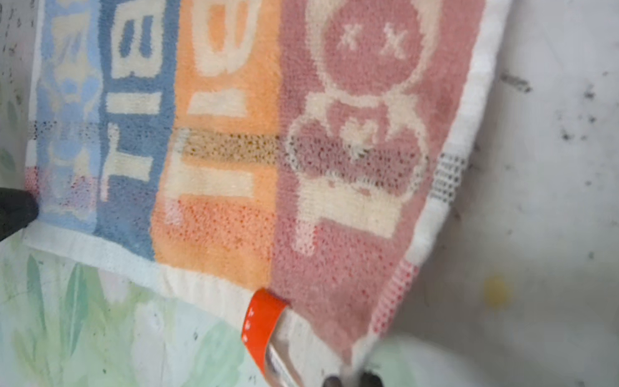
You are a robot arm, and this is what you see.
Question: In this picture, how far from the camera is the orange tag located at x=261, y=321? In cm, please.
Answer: Estimated at 14.3 centimeters.

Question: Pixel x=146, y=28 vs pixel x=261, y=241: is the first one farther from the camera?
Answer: yes

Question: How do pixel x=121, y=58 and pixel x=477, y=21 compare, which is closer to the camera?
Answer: It's pixel x=477, y=21.

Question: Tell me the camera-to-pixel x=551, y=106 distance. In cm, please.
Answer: The camera is 9.0 centimeters from pixel x=551, y=106.

